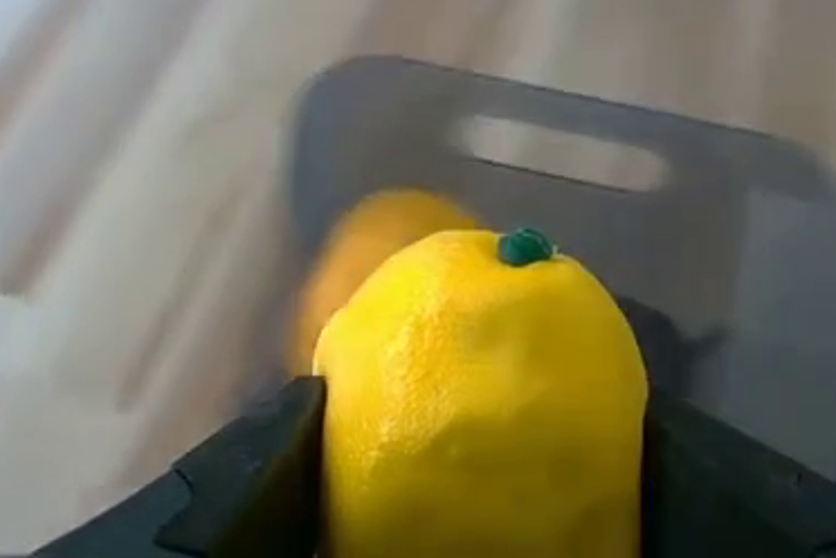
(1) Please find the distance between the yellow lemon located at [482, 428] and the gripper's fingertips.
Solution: approx 2.6 centimeters
